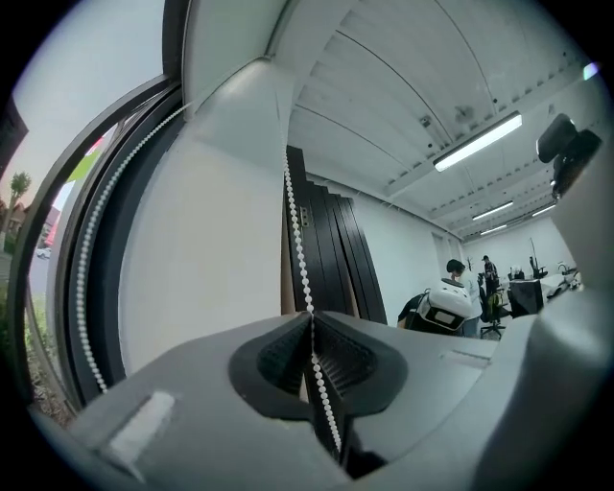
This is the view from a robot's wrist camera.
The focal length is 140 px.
Input: Between the point at (388, 334) and the point at (374, 149), which is at greater depth?
Output: point at (374, 149)
Input: The point at (329, 348) and the point at (196, 245): distance (m)? Leave out the unit.
Output: 0.210
Input: Tell me the distance between the camera and the point at (393, 280). In m, please. Leave out the unit.
Output: 1.722
Input: Give me the direct distance from the point at (388, 334) to the point at (265, 327). In m, please. Leave out the unit.
Output: 0.071
Input: Camera-to-point at (329, 348) range (m)? Leave out the unit.
Output: 0.083
Input: Give me the depth of the point at (265, 327). In m, please. Leave out the unit.
Output: 0.078
